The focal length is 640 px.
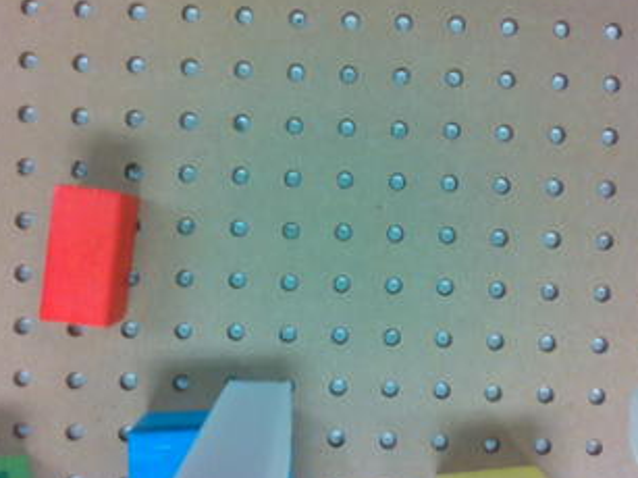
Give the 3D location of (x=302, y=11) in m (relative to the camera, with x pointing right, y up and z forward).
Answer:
(-0.008, 0.107, 0.301)

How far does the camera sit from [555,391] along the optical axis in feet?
1.01

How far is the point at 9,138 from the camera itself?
0.30 metres

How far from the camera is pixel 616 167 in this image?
0.996ft

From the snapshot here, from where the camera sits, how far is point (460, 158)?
0.30 meters

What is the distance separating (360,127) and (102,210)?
122 millimetres

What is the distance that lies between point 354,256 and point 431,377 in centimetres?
6.9

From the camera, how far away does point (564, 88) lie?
0.993 ft

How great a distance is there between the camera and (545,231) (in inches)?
11.97

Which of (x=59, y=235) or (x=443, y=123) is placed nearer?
(x=59, y=235)

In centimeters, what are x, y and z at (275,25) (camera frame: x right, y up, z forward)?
(-2.0, 10.0, 30.1)

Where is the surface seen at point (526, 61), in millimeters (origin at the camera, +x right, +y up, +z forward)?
(98, 84, 302)

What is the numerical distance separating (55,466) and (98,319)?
86 mm

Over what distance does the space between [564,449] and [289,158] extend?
0.19 meters

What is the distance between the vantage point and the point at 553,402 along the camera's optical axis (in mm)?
307

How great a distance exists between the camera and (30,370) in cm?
30.4

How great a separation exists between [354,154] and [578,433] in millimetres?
171

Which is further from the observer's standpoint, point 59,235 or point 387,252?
point 387,252

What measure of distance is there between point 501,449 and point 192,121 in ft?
0.71

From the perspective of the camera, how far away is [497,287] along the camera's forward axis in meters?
0.31
